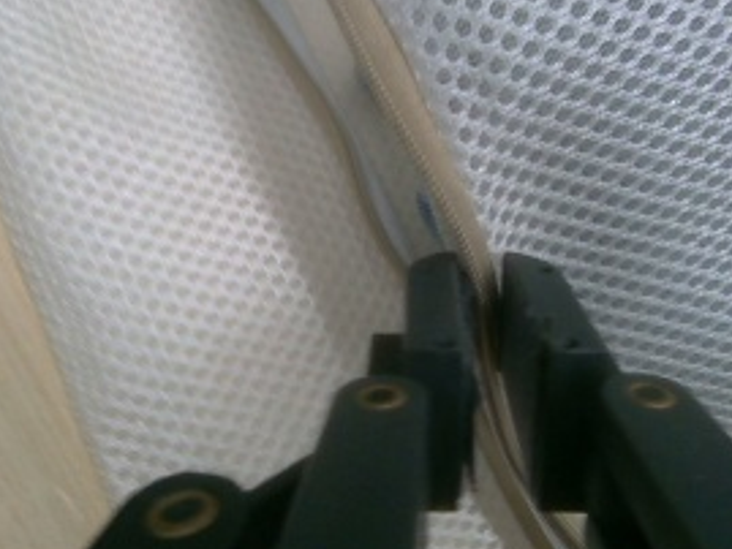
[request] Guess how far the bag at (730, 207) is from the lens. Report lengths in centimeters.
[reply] 12 centimeters
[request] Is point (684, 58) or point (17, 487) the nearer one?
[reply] point (684, 58)
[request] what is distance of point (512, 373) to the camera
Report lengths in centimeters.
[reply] 9 centimeters
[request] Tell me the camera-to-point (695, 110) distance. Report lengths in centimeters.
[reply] 11 centimeters
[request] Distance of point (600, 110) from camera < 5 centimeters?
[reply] no
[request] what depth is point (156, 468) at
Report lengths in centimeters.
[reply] 13 centimeters
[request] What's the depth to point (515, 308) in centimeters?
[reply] 9 centimeters
